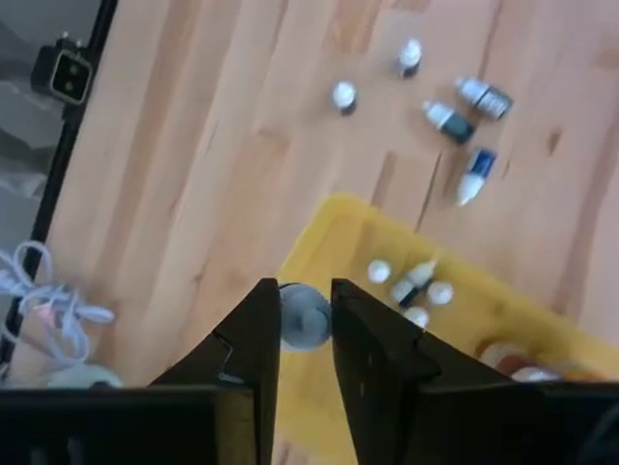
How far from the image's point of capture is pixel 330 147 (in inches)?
15.44

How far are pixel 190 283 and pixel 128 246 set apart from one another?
78mm

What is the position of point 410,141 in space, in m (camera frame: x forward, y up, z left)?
(0.383, 0.081, -0.089)

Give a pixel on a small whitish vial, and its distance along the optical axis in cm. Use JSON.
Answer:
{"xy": [303, 317], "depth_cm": 10.0}

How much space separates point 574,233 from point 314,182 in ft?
0.719

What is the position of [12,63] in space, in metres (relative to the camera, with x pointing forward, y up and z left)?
(0.784, 0.339, 0.597)

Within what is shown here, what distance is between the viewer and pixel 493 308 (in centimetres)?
36.7

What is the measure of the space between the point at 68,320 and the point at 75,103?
221mm

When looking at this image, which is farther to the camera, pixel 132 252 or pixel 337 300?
pixel 132 252

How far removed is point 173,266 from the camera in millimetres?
409

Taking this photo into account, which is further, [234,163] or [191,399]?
[234,163]

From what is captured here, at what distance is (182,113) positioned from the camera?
1.359 feet

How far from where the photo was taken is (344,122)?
1.284 ft

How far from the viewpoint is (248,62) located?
40.7cm

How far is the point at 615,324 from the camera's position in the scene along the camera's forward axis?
1.160 feet

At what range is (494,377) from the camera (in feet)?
0.213

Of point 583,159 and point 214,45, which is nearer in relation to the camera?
point 583,159

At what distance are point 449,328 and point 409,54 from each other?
0.231 meters
